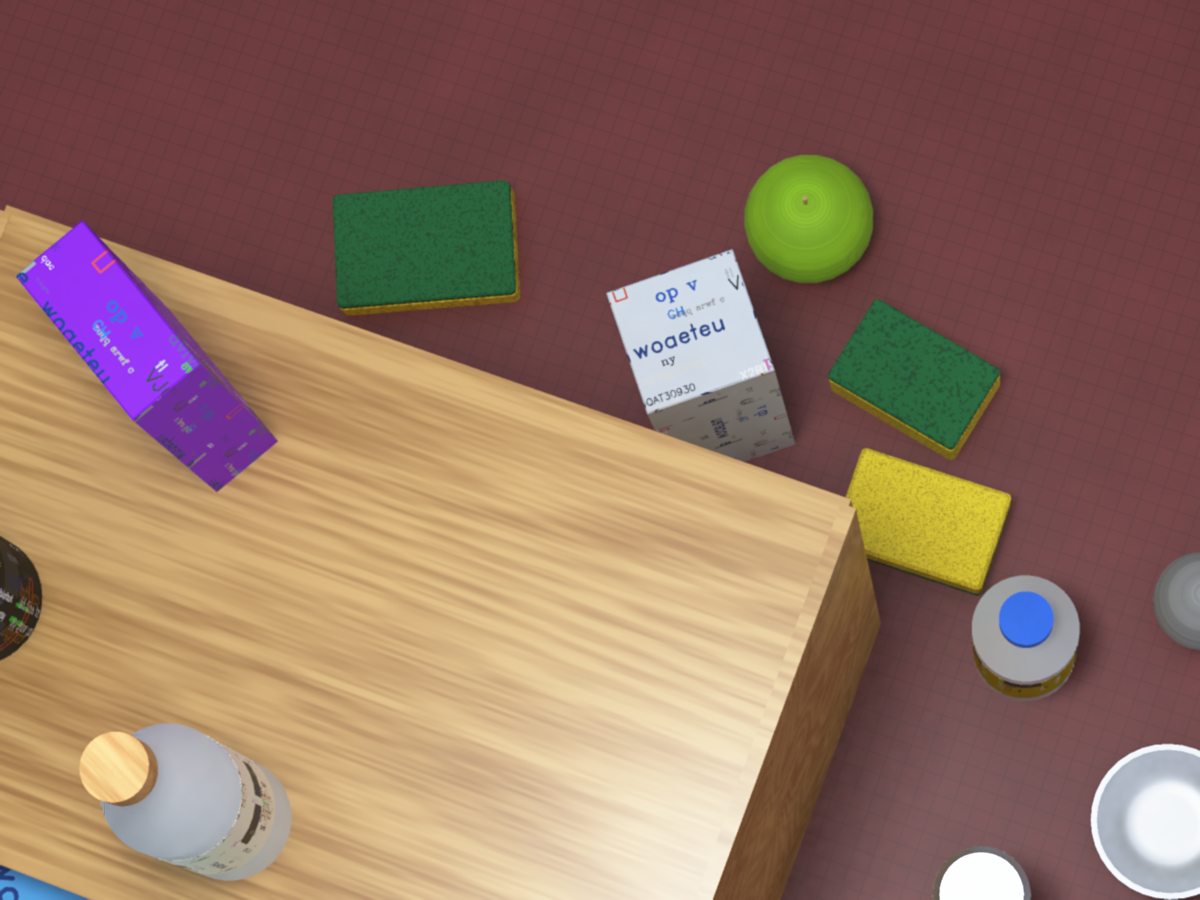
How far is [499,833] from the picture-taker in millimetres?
1681

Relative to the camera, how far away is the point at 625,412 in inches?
82.71

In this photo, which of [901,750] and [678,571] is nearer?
[678,571]

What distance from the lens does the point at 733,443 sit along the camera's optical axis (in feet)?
6.655

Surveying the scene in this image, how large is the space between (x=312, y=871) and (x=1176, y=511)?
0.625 metres

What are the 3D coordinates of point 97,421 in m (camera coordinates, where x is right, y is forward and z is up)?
(-0.252, 1.746, 0.014)

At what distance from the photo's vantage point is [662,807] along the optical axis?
1675 mm

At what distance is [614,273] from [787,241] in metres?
0.127

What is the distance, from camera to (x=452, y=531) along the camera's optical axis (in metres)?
1.714

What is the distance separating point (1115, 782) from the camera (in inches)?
79.06

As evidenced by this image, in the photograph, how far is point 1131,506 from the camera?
2.055m

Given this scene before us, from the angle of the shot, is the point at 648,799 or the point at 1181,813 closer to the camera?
the point at 648,799

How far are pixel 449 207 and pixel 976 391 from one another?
13.40 inches

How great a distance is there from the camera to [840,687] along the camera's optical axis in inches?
76.42

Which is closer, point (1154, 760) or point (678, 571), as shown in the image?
point (678, 571)

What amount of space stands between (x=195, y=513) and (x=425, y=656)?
5.43 inches

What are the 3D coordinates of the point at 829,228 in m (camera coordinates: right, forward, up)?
(0.135, 2.041, 0.130)
